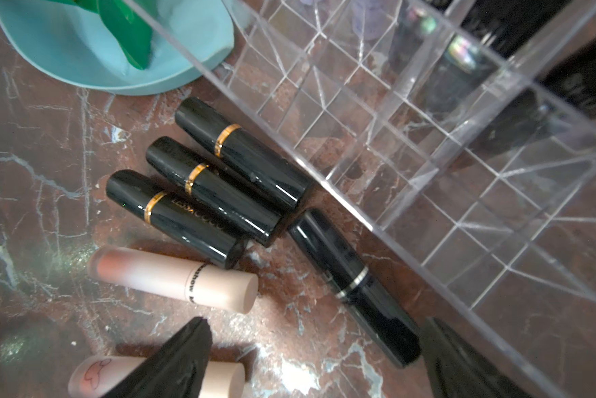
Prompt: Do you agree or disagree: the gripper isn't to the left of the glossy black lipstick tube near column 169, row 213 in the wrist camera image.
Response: agree

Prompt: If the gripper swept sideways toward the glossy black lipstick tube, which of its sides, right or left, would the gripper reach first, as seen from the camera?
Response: right

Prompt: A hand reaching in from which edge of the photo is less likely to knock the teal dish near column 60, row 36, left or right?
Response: right

